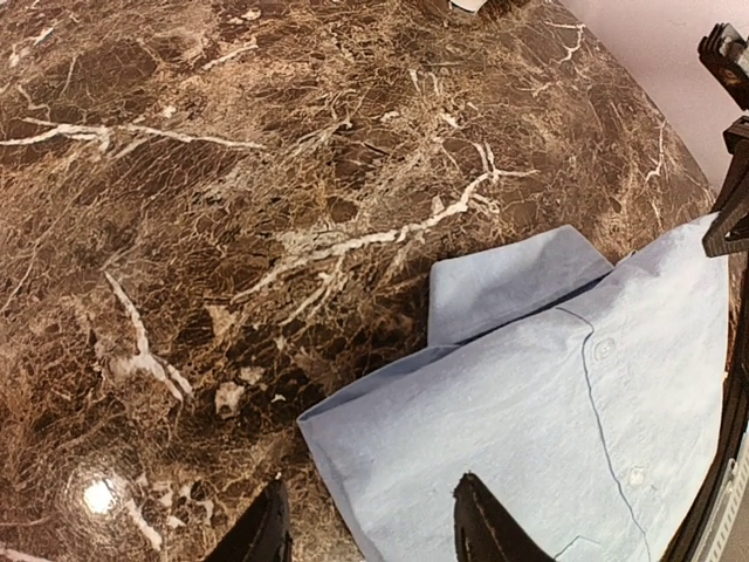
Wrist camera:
Which direction in the camera image, right or left, would you advise sending the gripper so it ends up nearer the button at <606, 345>? Answer: Right
If the photo were rotated a quarter turn clockwise, would the fabric at <565, 383> end up nearer the bottom or top? Answer: Bottom
